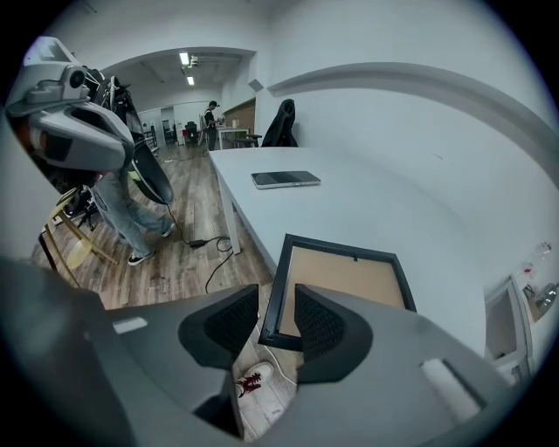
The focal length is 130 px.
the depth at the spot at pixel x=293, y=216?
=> 21.9 centimetres.
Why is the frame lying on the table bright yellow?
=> The frame's border is actually black, not bright yellow.
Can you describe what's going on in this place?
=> This is a bright indoor workspace with white walls and a wood-look floor, seen past a pair of dark gripper fingers. A pale table holds a flat device and a frame, with a black chair behind it. White robotic equipment and someone's legs are on the left, and another person stands farther back.
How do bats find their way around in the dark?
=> Many bats use echolocation, making high-pitched calls and listening for the echoes.
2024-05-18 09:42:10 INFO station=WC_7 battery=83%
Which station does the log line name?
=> WC_7
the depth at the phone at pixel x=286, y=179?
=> 31.9 centimetres.
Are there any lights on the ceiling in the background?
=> Yes, there are.
